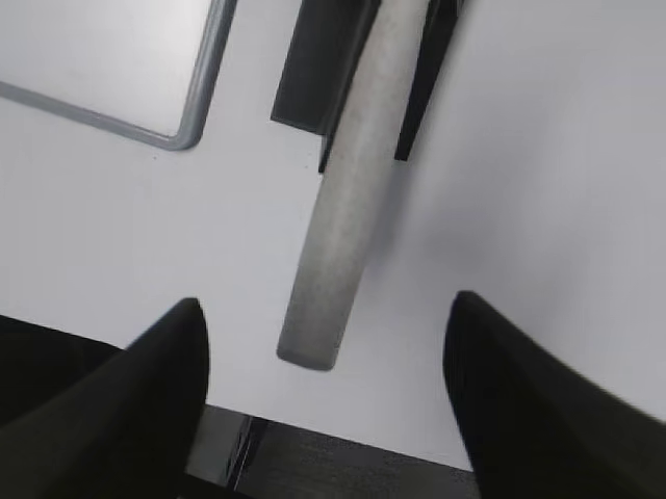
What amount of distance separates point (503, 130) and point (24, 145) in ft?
0.846

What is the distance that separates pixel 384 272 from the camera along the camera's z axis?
11.86 inches

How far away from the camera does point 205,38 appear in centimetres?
25.9

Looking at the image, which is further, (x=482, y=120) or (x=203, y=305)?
(x=203, y=305)

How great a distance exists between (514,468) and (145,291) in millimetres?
260

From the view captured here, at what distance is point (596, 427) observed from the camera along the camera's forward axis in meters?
0.069

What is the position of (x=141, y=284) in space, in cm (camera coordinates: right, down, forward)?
(-11.4, 3.2, 30.2)

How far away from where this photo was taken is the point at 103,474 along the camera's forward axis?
67mm

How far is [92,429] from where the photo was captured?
6.9cm

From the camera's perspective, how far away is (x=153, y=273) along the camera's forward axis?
30.0 cm

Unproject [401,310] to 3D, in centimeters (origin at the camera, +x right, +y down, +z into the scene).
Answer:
(4.0, 4.8, 30.9)

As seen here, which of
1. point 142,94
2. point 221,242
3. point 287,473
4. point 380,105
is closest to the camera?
point 380,105

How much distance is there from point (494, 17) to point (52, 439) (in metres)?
0.265

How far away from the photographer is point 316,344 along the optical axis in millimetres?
147

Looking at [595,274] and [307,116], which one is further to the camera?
[595,274]

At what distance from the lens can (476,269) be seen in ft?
0.988

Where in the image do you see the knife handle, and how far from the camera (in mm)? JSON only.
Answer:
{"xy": [349, 199], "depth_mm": 141}
